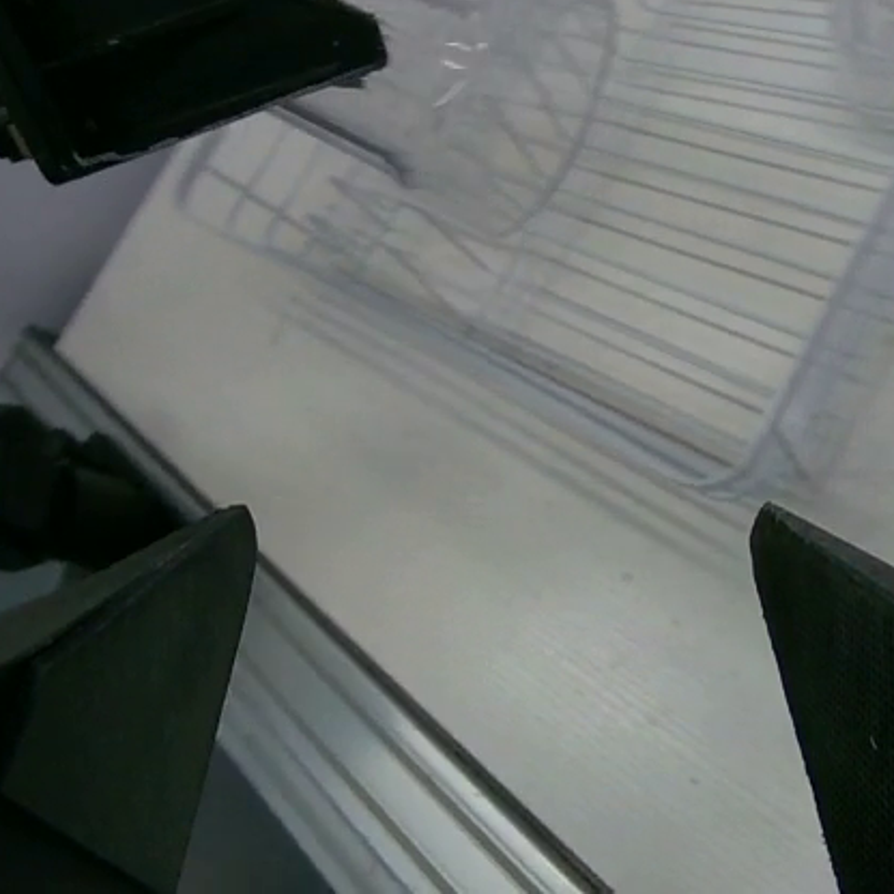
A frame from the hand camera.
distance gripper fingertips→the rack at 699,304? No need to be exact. Estimated at 30 cm.
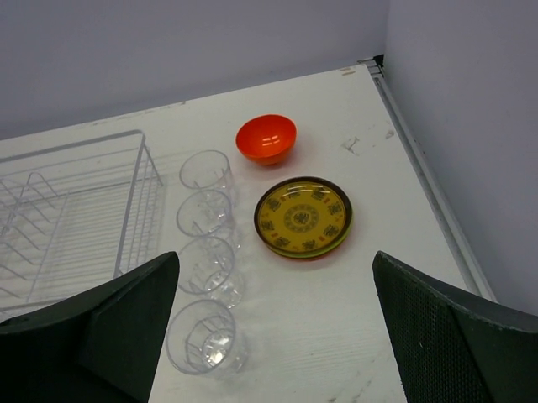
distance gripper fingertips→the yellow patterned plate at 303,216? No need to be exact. Estimated at 38 cm.
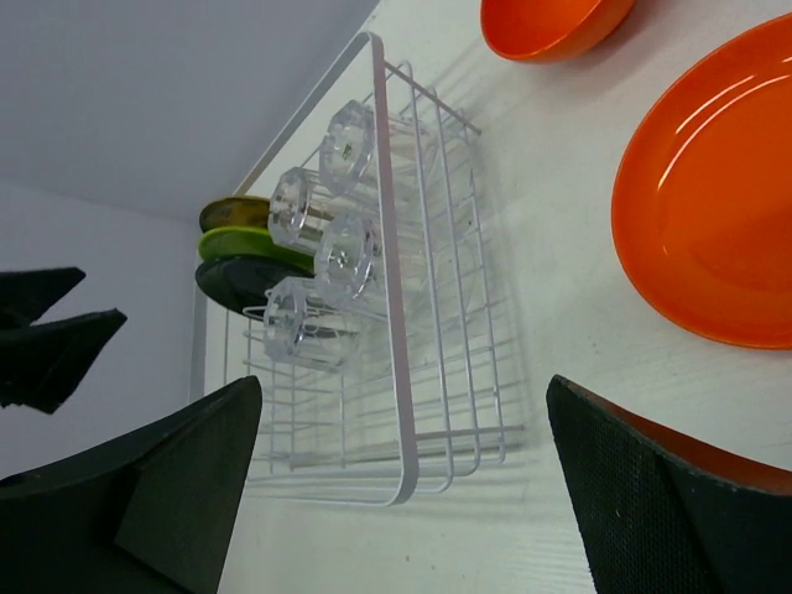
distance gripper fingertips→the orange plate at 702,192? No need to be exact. Estimated at 20 cm.
